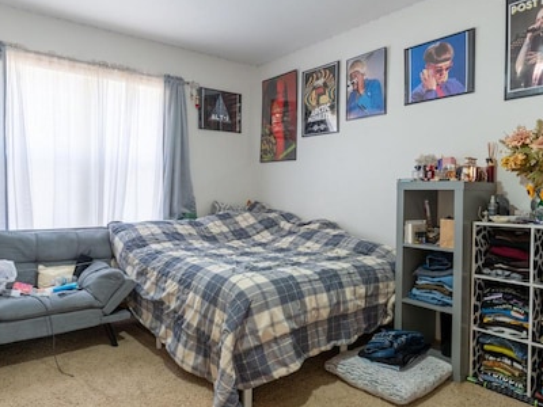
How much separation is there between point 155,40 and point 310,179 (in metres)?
2.07

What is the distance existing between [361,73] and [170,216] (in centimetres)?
230

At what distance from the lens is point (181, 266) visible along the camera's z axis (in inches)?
106

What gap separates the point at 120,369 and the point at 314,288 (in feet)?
4.51

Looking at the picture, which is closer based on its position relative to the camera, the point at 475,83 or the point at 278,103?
the point at 475,83

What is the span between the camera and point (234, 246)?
11.8 feet

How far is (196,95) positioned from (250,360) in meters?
3.06

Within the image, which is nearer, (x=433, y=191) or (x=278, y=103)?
(x=433, y=191)

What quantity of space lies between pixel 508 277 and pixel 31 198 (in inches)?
142

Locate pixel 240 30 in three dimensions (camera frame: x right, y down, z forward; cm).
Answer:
(-28, -159, 371)

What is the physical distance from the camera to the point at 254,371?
2.09 metres

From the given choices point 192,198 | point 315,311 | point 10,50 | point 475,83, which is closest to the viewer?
point 315,311

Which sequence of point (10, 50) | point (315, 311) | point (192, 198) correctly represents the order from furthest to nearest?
point (192, 198)
point (10, 50)
point (315, 311)

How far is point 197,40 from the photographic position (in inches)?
156

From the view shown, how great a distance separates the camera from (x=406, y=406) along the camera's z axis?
219 cm

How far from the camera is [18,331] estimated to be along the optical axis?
2.57 metres

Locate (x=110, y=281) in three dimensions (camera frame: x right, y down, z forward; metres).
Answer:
(-1.16, 0.56, 2.93)

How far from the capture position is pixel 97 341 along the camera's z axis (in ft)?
10.2

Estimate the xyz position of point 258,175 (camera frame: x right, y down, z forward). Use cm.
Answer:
(-15, -33, 477)

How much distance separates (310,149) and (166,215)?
62.9 inches

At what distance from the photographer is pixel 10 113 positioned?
334 cm

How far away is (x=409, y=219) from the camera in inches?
112

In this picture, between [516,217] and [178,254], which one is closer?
[516,217]
